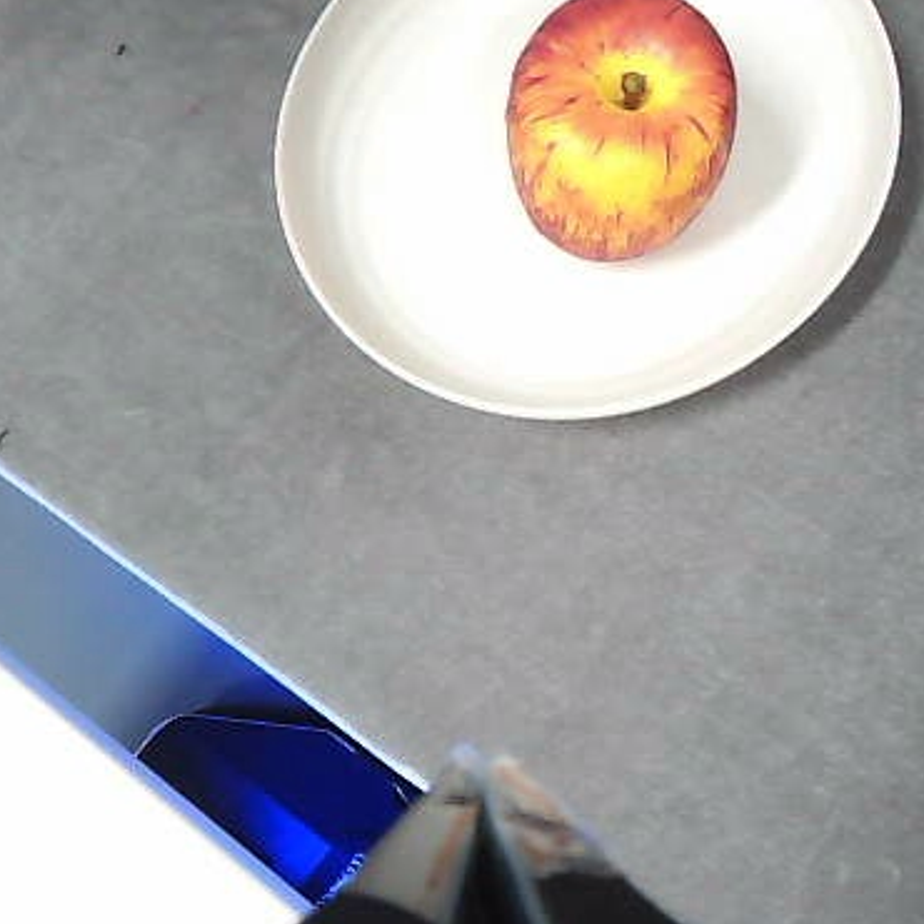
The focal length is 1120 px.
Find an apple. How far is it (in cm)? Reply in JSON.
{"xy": [623, 88], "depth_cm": 32.1}
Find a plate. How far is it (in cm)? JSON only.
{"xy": [418, 248], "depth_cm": 38.8}
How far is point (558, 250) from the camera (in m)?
0.381
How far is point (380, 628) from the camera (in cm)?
36.5
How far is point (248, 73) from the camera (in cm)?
42.3
